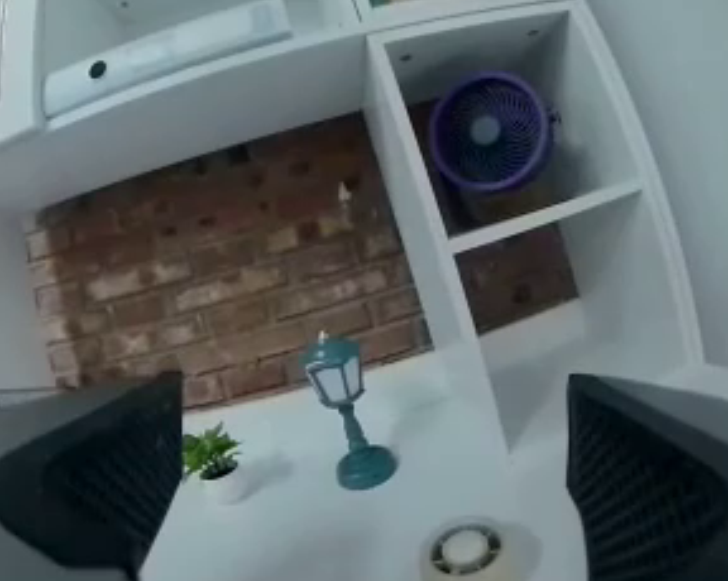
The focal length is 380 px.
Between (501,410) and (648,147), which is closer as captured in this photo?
(648,147)

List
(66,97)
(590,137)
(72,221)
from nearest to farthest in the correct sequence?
(66,97) → (590,137) → (72,221)

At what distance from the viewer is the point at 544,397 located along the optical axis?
1.664 feet

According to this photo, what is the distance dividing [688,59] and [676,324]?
0.32 meters

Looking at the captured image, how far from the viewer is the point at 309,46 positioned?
0.35m

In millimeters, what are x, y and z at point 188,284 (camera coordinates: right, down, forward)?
(-328, -3, 684)

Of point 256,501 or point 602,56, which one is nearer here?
point 602,56

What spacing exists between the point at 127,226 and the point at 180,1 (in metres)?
0.45

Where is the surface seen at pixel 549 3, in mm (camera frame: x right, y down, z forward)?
(234, -339, 352)

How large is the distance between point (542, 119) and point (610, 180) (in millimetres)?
140

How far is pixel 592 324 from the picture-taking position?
0.59 m

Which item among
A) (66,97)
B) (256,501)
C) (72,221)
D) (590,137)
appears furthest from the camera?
(72,221)

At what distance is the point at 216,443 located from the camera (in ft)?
1.57

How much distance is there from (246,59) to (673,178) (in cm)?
54.7

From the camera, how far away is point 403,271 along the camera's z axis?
2.303 feet

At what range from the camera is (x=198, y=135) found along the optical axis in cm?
50.7

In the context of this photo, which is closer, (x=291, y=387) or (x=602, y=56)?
(x=602, y=56)

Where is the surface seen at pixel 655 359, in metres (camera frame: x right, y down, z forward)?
(0.394, 0.112, 0.459)

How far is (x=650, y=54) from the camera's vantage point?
354mm

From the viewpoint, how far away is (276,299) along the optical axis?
2.279 feet

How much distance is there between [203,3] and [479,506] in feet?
2.89

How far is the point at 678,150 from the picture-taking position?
14.88 inches

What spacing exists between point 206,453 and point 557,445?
1.364ft
